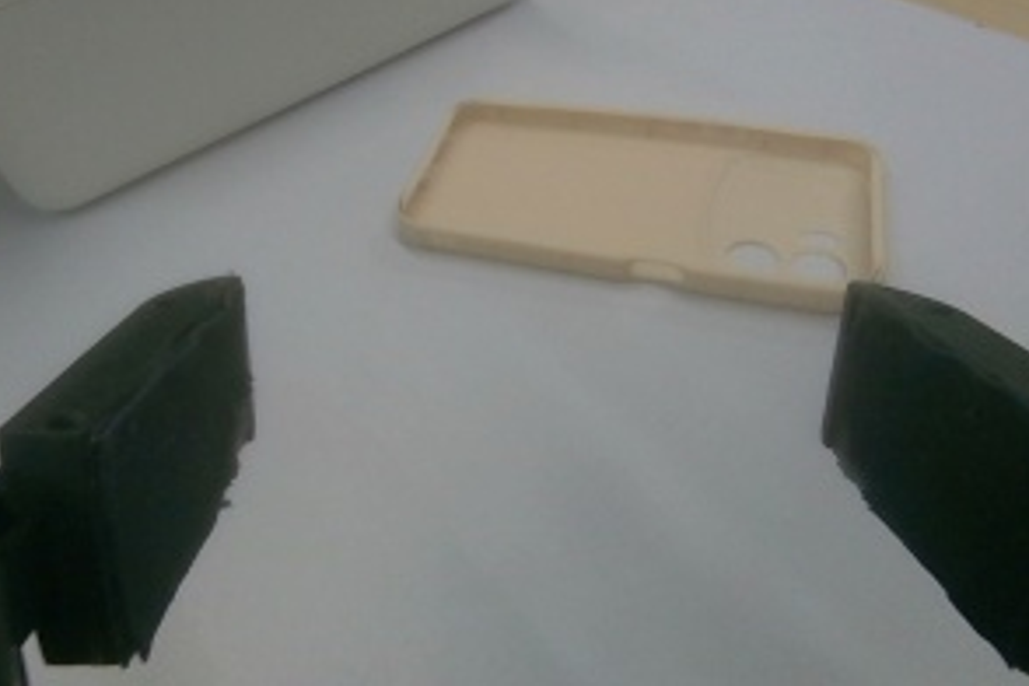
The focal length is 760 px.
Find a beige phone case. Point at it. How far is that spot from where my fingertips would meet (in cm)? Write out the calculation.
Where the fingertips would meet: at (528, 310), depth ≈ 11.2 cm
Beige phone case: at (656, 197), depth ≈ 28.6 cm
Ahead = object depth − fingertip depth = 28.6 − 11.2 = 17.4 cm
Right of the fingertips ≈ 6.2 cm
Down from the fingertips ≈ -3.2 cm
Total distance = √(ahead² + right² + down²) = √(17.4² + 6.2² + (-3.2)²) = 18.7 cm
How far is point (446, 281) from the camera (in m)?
0.27
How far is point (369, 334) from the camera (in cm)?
25.8
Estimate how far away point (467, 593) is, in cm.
19.5
